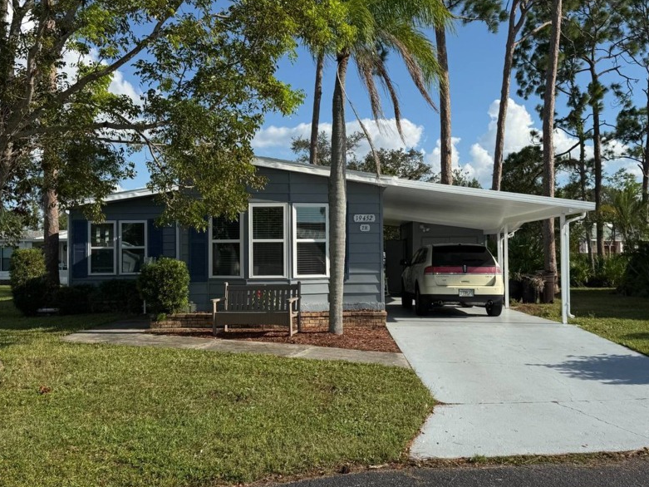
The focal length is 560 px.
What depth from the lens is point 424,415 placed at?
5.43 meters

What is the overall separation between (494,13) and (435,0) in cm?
1557

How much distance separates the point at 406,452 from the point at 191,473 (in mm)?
1686

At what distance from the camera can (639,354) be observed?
8.33 metres

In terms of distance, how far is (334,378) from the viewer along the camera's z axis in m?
6.66

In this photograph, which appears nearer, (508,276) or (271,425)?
(271,425)

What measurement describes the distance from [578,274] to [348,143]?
1393 centimetres

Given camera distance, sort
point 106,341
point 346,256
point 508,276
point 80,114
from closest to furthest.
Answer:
point 80,114
point 106,341
point 346,256
point 508,276

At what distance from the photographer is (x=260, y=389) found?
6.16 m

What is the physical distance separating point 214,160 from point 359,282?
4.49 metres

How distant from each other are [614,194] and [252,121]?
1869cm

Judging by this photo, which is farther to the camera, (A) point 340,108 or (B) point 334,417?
(A) point 340,108

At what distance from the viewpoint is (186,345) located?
8867mm

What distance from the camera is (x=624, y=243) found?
2113cm

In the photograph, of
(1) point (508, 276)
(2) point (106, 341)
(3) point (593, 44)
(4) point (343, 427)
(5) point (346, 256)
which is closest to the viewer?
(4) point (343, 427)

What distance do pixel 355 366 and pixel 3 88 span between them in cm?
555

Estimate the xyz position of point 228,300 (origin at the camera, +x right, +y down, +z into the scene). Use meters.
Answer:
(-1.71, 1.01, 9.99)

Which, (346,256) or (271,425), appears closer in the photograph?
(271,425)

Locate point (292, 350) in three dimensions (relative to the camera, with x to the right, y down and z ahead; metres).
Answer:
(-0.48, 1.59, 8.42)

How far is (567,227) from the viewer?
11.3m

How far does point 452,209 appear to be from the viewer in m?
13.5

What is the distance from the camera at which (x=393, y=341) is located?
30.5 feet

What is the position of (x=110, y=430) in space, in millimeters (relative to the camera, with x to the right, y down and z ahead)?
(-1853, 1618, 4895)
